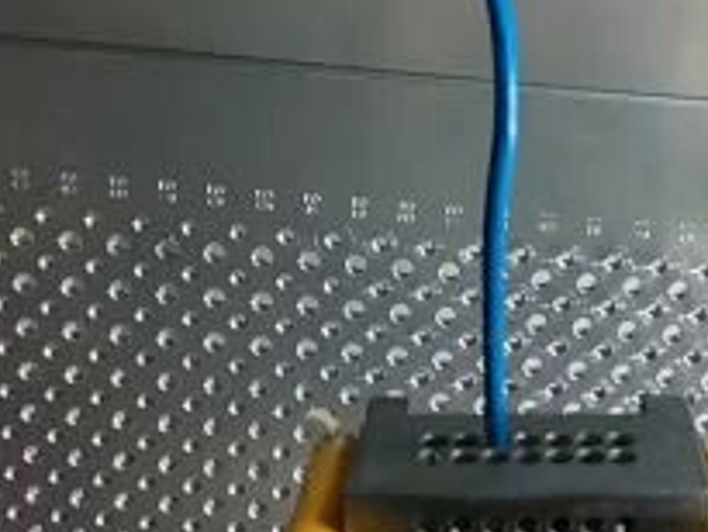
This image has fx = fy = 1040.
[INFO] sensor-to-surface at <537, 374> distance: 45.2cm
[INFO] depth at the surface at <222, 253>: 45.9cm
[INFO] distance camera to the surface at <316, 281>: 45.5cm
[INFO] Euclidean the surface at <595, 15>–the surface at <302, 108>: 12.4cm
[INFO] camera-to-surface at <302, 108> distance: 43.7cm
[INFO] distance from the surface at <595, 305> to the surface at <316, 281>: 12.1cm
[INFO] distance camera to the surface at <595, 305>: 44.0cm
